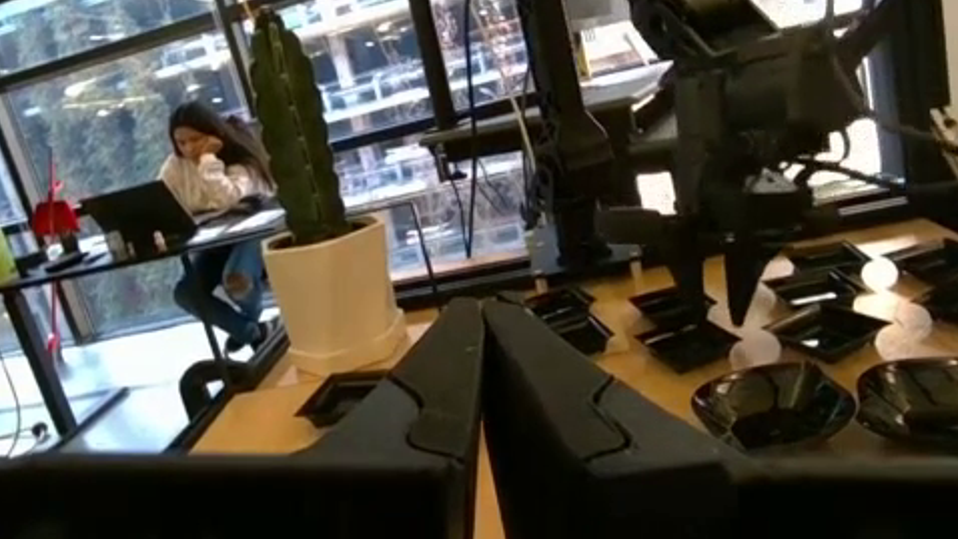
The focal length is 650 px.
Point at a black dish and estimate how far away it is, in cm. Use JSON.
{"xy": [774, 405], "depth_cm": 42.2}
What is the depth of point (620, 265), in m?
0.753
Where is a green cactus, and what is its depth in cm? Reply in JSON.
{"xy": [289, 105], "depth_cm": 63.4}
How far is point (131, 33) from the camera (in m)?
3.339
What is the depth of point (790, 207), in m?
0.441
